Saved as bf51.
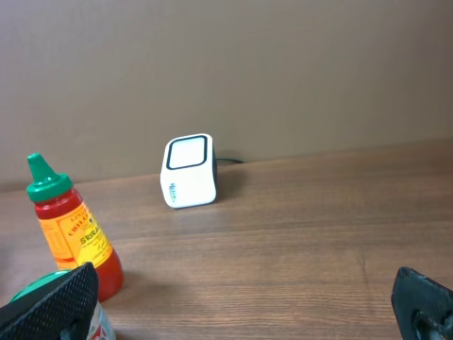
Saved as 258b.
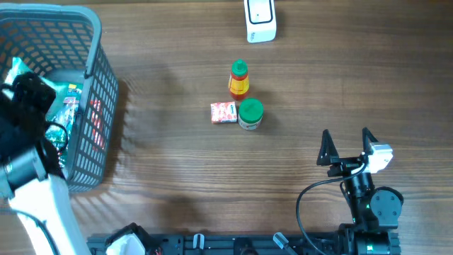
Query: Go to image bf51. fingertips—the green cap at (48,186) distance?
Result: 283 millimetres
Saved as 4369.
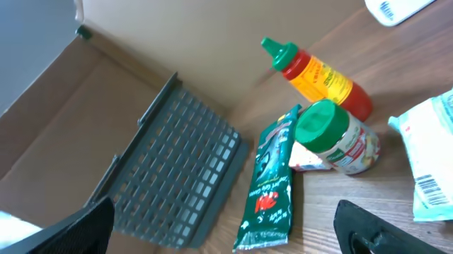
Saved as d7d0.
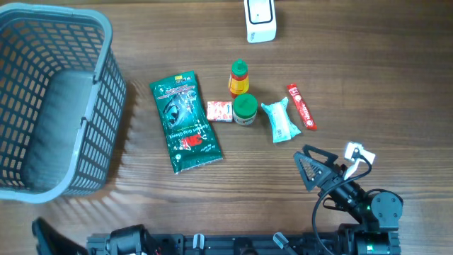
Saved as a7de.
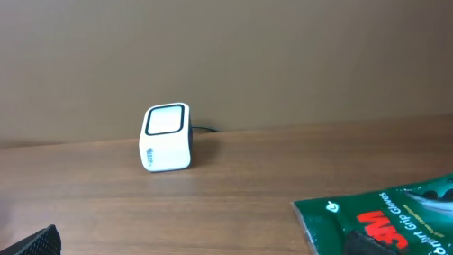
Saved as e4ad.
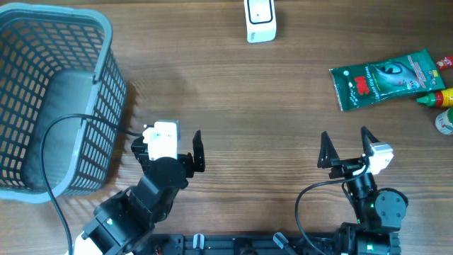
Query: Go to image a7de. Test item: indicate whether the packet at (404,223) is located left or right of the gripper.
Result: right
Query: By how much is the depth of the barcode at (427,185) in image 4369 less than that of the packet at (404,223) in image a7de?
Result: 126 millimetres
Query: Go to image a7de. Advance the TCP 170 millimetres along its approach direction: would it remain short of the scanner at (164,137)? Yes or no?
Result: yes
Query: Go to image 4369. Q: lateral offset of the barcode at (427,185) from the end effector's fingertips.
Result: 165 millimetres right
